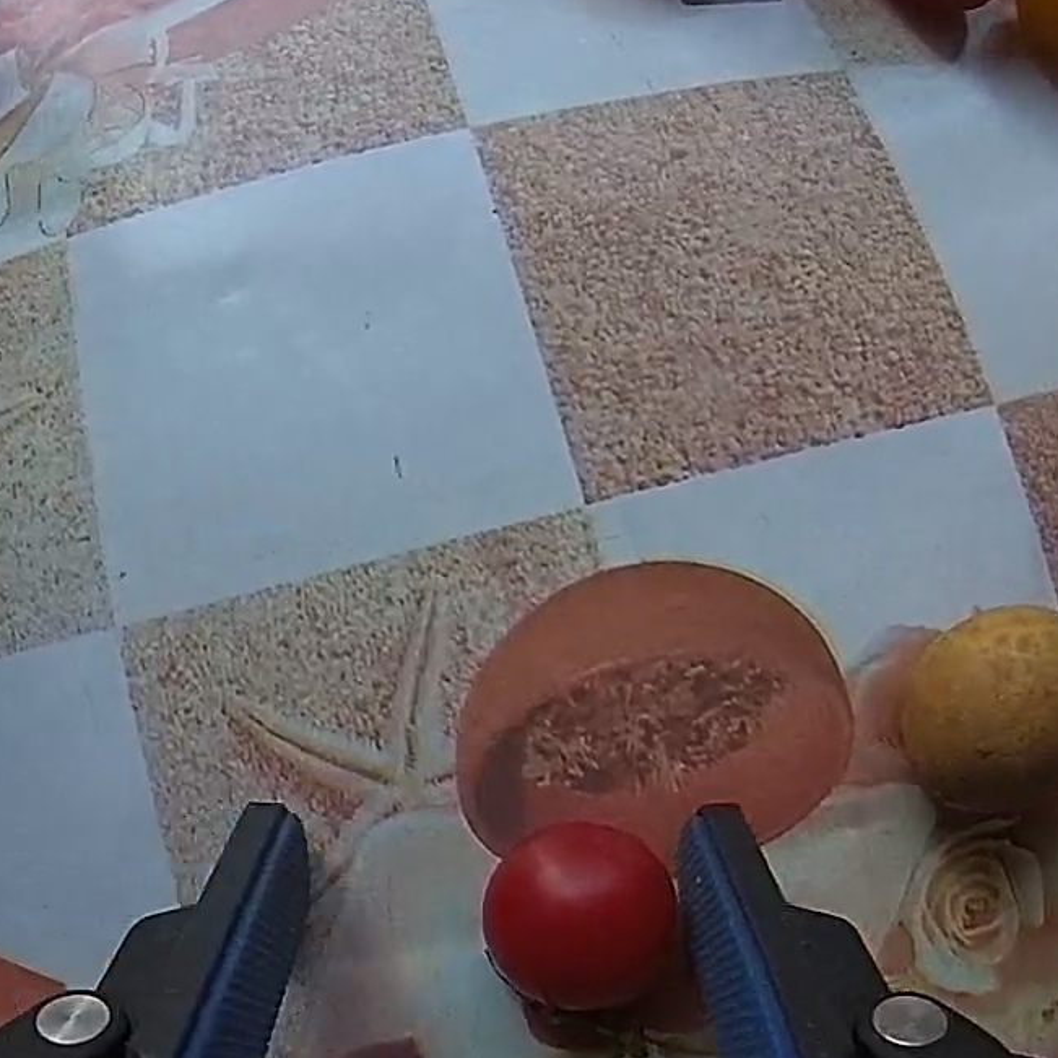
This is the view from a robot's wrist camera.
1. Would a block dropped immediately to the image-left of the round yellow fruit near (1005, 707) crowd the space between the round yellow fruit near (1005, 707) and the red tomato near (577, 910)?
Yes.
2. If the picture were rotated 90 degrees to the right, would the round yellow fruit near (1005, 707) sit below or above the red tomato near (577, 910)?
Below.
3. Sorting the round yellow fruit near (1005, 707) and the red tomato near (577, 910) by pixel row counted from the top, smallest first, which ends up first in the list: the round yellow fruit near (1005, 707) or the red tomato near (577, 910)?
The round yellow fruit.
